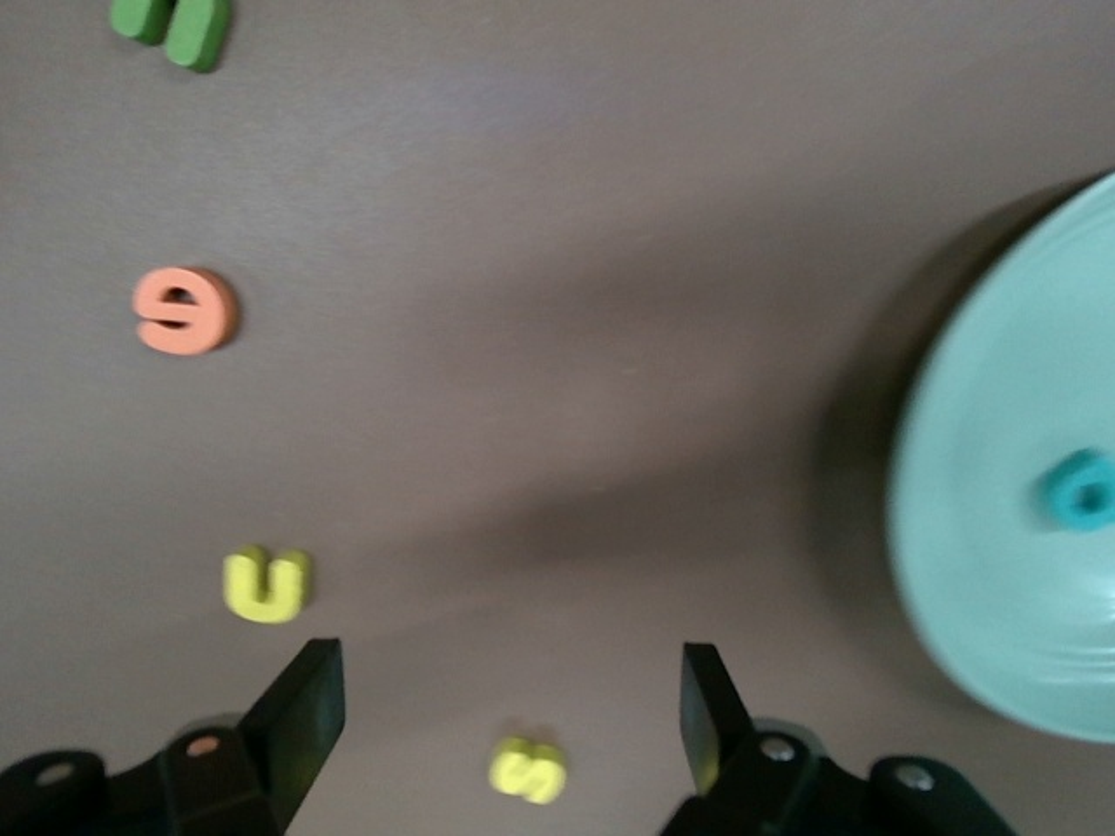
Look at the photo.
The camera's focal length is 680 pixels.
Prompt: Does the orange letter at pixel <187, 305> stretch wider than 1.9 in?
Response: No.

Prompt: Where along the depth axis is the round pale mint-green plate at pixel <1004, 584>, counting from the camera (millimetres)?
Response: 232 mm, roughly.

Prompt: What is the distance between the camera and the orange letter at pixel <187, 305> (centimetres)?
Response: Maybe 19.6 cm.

